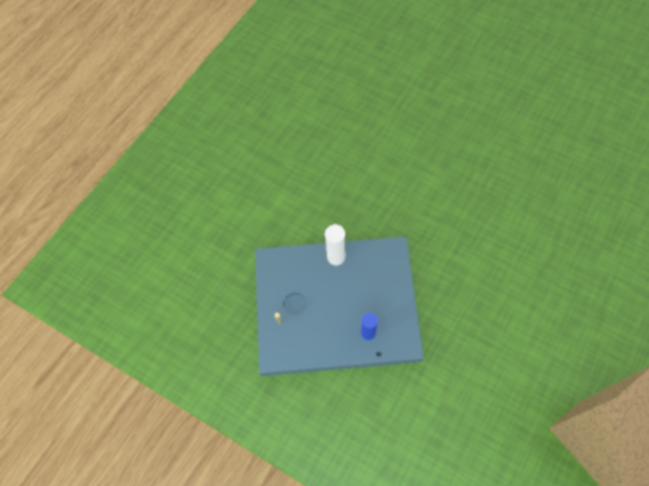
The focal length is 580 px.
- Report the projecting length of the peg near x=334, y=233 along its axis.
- 6.2 cm
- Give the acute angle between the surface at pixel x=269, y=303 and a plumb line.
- 90 degrees
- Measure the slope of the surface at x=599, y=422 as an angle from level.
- 90 degrees
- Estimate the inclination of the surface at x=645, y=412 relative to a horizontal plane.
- 56 degrees
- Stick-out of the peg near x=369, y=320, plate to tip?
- 4.6 cm
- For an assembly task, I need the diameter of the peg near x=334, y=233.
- 2.1 cm
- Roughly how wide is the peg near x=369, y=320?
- 1.7 cm
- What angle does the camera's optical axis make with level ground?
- 64 degrees
